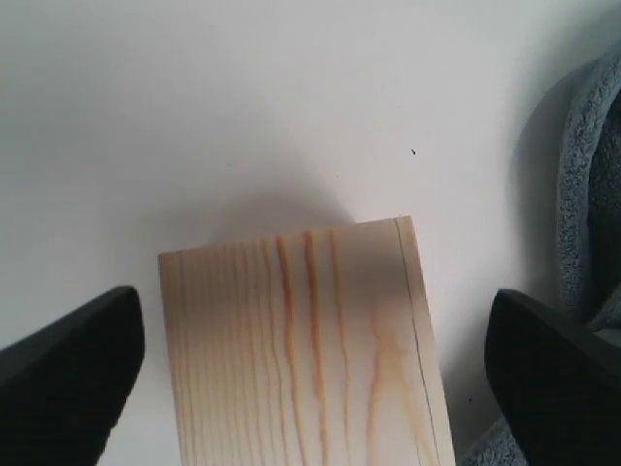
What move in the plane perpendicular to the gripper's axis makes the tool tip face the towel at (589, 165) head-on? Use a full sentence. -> Depth aside, aligning with the towel at (589, 165) needs a move of 123 mm to the right and 19 mm up.
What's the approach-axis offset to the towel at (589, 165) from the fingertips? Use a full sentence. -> In the pointing direction, the distance still to close between the jaws and the towel at (589, 165) is 105 mm.
